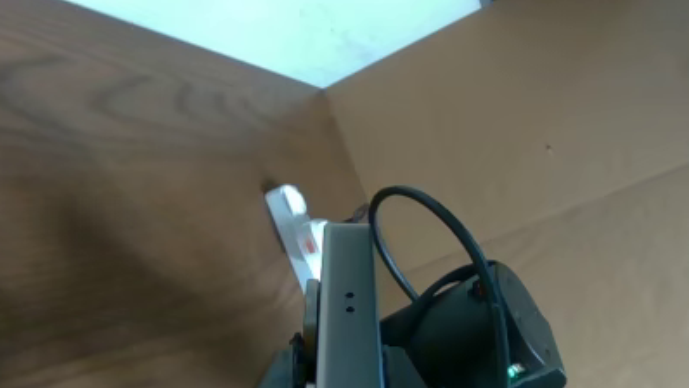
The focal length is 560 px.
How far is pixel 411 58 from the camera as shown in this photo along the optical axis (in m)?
1.112

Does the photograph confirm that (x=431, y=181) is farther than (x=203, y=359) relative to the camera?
Yes

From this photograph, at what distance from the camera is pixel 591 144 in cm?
100.7

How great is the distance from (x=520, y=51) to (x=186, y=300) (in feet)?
2.600

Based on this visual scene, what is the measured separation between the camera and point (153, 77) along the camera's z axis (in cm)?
61.6

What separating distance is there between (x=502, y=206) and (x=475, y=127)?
0.161 meters

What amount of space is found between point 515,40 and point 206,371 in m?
0.825

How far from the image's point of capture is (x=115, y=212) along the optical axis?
480 millimetres

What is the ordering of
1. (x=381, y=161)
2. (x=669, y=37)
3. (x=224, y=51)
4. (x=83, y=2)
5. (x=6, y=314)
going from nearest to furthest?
(x=6, y=314) < (x=83, y=2) < (x=224, y=51) < (x=669, y=37) < (x=381, y=161)

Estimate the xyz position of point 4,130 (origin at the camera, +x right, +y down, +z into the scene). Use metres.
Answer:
(-0.244, -0.046, 0.407)

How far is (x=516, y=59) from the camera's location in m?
1.043

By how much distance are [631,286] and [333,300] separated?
3.421 feet

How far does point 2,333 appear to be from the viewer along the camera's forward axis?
348 mm

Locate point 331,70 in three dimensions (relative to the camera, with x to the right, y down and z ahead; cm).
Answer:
(-2.4, -23.9, 108.1)

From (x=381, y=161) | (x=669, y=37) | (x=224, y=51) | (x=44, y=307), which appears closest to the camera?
(x=44, y=307)

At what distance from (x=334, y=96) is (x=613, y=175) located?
56.1 cm

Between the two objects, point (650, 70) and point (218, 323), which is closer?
point (218, 323)

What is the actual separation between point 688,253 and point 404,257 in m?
0.506

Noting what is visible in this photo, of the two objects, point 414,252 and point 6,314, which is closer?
point 6,314

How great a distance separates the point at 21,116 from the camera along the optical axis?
42.6 centimetres

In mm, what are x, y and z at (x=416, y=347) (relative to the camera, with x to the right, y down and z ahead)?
(36, 75, 279)

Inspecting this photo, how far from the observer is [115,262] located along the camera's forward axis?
0.458m

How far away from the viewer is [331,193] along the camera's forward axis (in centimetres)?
99.4
